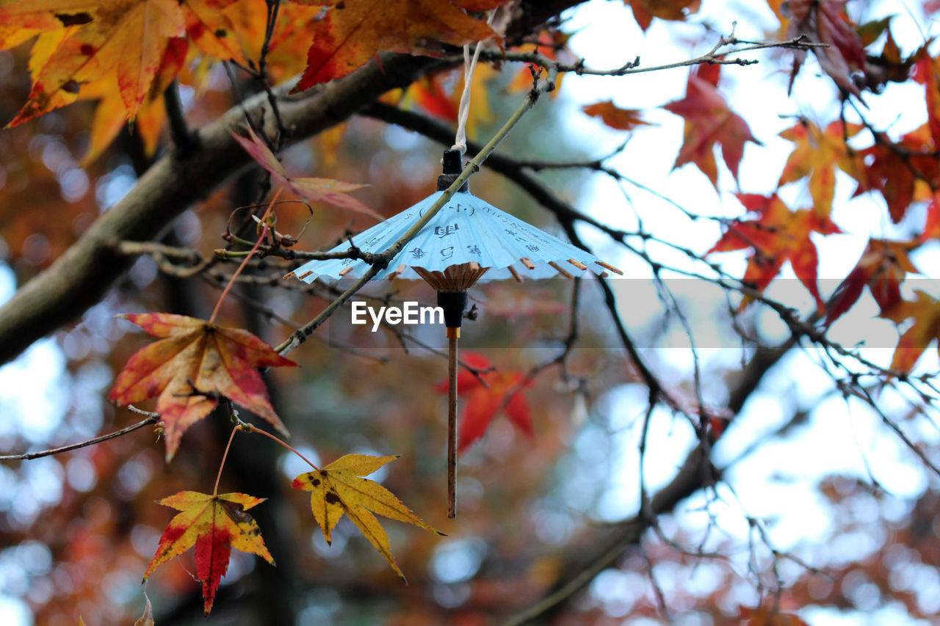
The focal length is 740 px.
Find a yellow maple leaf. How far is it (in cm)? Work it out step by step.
Position in the image: (356, 499)
Edge pixels: (313, 471), (443, 533)
Apparent size = sqrt((443 - 313)^2 + (533 - 471)^2) = 144 px
Real size: about 5.1 cm
Depth = focal length * real size / apparent size = 740 * 5.1 / 144 = 26.2 cm
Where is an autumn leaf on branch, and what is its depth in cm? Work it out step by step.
Position in the image: (194, 371)
Edge pixels: (121, 371), (296, 364)
Apparent size = sqrt((296 - 121)^2 + (371 - 364)^2) = 175 px
Real size: about 5.3 cm
Depth = focal length * real size / apparent size = 740 * 5.3 / 175 = 22.4 cm
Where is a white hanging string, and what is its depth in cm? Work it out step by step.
Position in the image: (465, 93)
Edge pixels: (456, 150), (492, 10)
Apparent size = sqrt((492 - 456)^2 + (150 - 10)^2) = 145 px
Real size: about 5.2 cm
Depth = focal length * real size / apparent size = 740 * 5.2 / 145 = 26.5 cm
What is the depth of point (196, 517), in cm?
26.6
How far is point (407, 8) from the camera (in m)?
0.267
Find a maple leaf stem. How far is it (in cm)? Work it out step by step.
Position in the image: (247, 257)
Edge pixels: (210, 322), (283, 187)
Apparent size = sqrt((283 - 210)^2 + (322 - 187)^2) = 153 px
Real size: about 4.9 cm
Depth = focal length * real size / apparent size = 740 * 4.9 / 153 = 23.7 cm
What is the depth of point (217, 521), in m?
0.268
